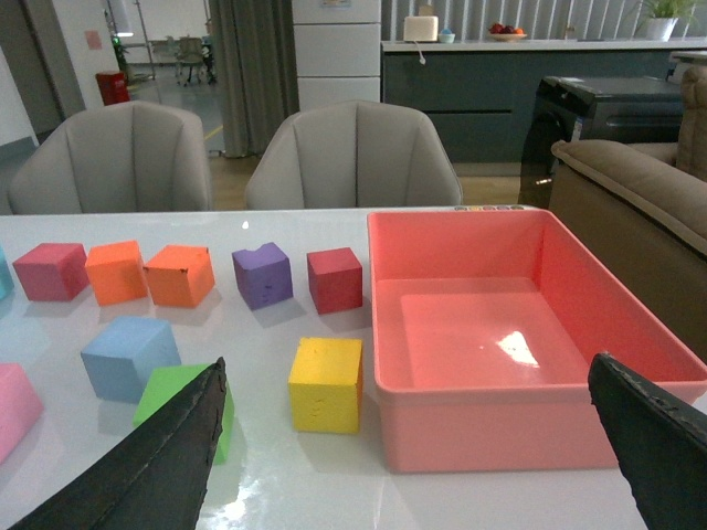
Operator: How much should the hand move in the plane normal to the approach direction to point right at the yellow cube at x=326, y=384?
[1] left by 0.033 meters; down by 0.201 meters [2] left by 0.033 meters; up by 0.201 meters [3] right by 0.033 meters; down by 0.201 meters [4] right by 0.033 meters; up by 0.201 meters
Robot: [1]
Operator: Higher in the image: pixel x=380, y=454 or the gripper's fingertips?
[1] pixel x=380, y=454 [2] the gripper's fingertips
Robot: [2]
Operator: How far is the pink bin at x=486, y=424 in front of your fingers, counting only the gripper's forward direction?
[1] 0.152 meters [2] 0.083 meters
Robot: [1]
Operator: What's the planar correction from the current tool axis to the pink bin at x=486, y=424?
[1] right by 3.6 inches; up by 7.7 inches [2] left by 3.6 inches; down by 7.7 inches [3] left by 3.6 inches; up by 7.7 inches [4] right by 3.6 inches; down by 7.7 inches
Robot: [4]
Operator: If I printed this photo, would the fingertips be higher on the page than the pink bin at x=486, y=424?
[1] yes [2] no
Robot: [1]
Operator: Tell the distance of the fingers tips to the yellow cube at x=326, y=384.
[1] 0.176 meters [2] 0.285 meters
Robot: [2]
